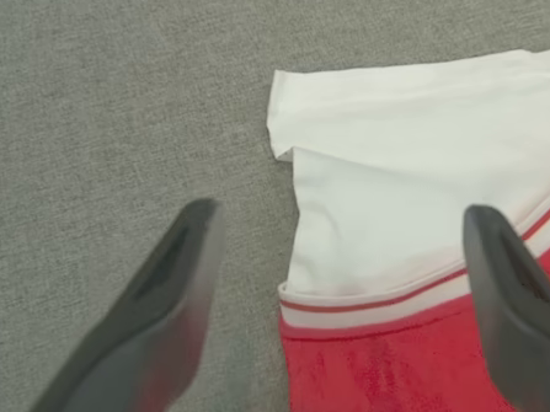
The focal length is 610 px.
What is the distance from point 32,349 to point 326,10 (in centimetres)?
18.8

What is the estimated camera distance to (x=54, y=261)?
0.782 ft

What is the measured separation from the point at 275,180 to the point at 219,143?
0.094ft

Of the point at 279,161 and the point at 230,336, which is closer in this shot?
the point at 230,336

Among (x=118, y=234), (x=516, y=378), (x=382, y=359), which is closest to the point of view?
(x=516, y=378)

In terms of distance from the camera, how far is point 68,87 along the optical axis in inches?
10.41

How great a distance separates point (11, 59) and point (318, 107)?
138 mm

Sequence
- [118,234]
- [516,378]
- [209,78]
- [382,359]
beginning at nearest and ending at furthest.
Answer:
1. [516,378]
2. [382,359]
3. [118,234]
4. [209,78]

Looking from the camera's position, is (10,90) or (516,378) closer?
(516,378)

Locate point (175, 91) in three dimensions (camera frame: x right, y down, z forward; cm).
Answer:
(-4.3, -5.0, 26.1)

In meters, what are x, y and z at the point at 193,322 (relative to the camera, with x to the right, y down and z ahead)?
(-0.012, 0.017, 0.090)

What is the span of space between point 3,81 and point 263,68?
11.3 cm

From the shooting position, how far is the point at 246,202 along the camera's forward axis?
0.795ft

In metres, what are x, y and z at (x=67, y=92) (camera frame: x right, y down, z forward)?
(-0.089, -0.049, 0.264)

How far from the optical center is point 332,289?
0.218 meters

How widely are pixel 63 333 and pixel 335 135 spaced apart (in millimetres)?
129

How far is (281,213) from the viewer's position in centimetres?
23.9

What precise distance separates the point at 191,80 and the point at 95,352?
200mm

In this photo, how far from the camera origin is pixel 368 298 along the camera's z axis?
216 millimetres

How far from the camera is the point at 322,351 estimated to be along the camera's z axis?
8.60 inches

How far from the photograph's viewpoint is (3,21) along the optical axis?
0.281 meters

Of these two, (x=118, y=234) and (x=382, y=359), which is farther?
(x=118, y=234)

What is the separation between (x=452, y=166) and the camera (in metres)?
0.234
